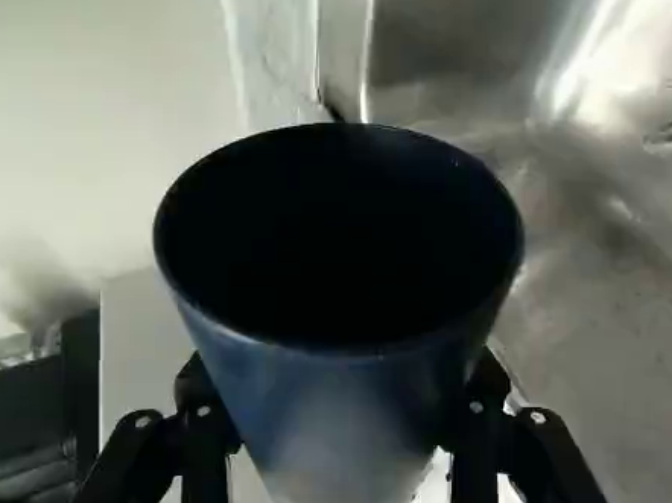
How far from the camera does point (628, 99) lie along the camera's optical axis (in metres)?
0.304

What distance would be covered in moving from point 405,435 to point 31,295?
690mm

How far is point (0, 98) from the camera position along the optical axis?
0.368 metres

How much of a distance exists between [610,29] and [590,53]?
0.022 metres

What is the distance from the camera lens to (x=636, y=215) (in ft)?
0.994

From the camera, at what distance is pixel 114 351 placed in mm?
438

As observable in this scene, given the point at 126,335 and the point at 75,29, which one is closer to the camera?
the point at 75,29

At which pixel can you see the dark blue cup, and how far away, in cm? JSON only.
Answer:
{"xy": [332, 484], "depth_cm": 9.8}

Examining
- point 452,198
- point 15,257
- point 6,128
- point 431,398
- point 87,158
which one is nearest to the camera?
point 431,398

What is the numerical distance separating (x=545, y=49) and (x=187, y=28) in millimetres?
357

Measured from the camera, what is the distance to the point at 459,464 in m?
0.104

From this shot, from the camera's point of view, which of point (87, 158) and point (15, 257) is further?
point (15, 257)

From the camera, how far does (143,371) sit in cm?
42.5

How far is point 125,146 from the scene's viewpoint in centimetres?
45.2

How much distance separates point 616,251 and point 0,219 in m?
0.678

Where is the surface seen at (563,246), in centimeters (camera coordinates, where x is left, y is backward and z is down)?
(-18.6, -29.5, -0.3)

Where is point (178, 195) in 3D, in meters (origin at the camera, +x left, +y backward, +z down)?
(0.041, -0.095, -0.014)

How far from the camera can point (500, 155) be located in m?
0.354
